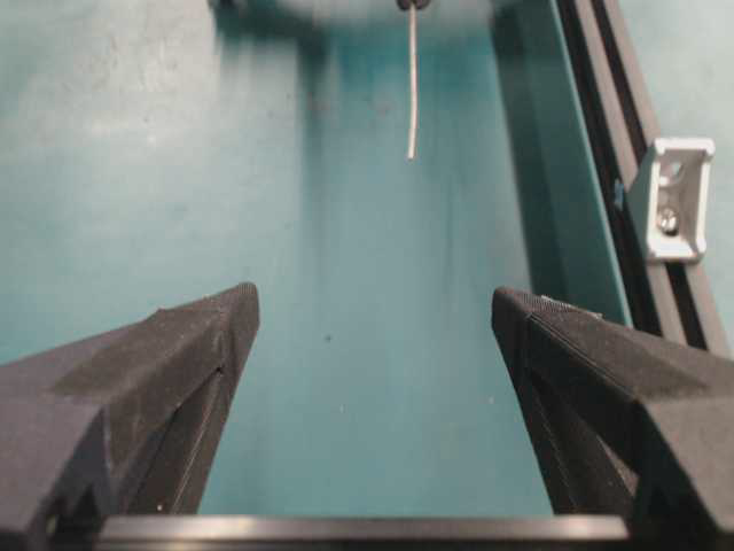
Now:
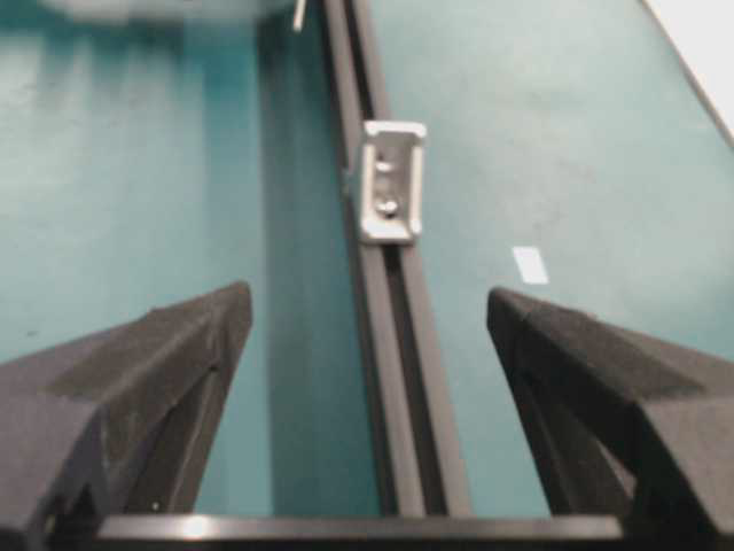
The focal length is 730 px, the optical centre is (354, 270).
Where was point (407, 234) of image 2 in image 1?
[693, 253]
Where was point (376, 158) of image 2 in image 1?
[659, 175]
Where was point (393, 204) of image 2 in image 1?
[676, 220]
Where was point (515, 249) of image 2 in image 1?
out of view
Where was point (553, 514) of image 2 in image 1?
on the gripper
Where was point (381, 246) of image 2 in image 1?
[665, 264]
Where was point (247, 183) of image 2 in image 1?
[501, 188]
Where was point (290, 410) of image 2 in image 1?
hidden
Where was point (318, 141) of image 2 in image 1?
[566, 142]
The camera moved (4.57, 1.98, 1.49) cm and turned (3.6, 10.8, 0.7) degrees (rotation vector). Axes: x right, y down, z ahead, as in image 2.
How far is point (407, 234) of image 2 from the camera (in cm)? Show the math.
Match in image 1: (693, 253)
Lens distortion: small
Corrected for the turn = (693, 253) rotated by (-3.6, -10.8, -0.7) degrees = (538, 296)
Shift in x = 538 − 407 = 131 px
Pixels from centre = 538 − 354 = 184 px
Depth = (focal length × move right − pixels from centre × move ahead) / shift = (730 × 4.57 − 184 × 1.49) / 131 = (3336.1 − 274.16) / 131 = 3061.94 / 131 = 23.4 cm
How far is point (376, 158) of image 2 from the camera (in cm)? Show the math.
Match in image 1: (659, 175)
Lens distortion: small
Corrected for the turn = (659, 175) rotated by (-3.6, -10.8, -0.7) degrees = (505, 223)
Shift in x = 505 − 376 = 129 px
Pixels from centre = 505 − 354 = 151 px
Depth = (focal length × move right − pixels from centre × move ahead) / shift = (730 × 4.57 − 151 × 1.49) / 129 = (3336.1 − 224.99) / 129 = 3111.11 / 129 = 24.1 cm
